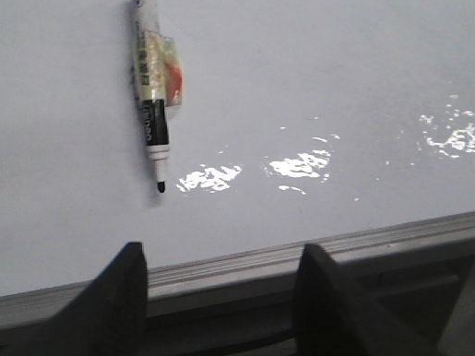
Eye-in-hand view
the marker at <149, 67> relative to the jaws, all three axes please Left 1.6 inches / up 0.8 inches / forward 6.7 inches
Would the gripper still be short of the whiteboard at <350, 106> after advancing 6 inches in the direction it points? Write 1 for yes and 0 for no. 1
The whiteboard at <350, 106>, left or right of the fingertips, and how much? Right 3.6 inches
